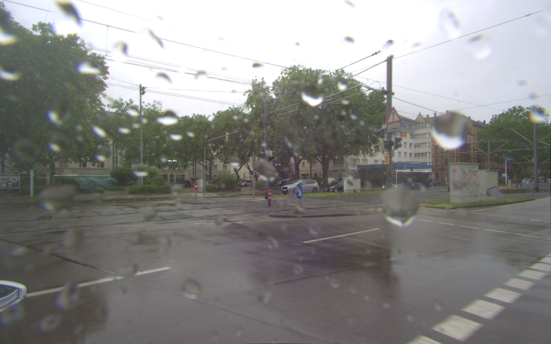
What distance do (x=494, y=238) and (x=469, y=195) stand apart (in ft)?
29.7

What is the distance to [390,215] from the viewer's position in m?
11.2

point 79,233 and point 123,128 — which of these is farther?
point 123,128

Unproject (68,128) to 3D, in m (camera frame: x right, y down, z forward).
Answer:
(-20.79, -4.71, 28.25)

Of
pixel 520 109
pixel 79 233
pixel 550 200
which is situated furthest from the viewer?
pixel 520 109

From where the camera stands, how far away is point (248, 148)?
6597cm

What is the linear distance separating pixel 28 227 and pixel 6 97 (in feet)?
69.4

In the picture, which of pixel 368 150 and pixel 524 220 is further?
pixel 368 150

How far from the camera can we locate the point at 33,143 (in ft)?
109

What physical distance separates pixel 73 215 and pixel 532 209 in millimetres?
21539

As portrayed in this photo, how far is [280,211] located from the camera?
12.7 meters

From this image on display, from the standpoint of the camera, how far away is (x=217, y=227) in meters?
8.38

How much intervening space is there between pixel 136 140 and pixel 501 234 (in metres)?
56.5

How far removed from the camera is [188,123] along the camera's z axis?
212ft

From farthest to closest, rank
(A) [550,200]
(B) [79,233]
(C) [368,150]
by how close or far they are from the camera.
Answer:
(C) [368,150] > (A) [550,200] > (B) [79,233]

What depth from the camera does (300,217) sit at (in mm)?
10175

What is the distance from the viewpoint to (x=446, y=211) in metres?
12.4

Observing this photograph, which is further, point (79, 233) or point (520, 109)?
point (520, 109)

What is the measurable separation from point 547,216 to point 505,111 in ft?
292

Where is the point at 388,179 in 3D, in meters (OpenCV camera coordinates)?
(17.91, 0.39, 44.78)

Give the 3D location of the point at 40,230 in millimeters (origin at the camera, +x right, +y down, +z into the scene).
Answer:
(-6643, 1433, 7941)

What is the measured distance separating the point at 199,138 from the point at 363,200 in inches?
1945

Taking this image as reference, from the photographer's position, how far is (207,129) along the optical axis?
66040mm
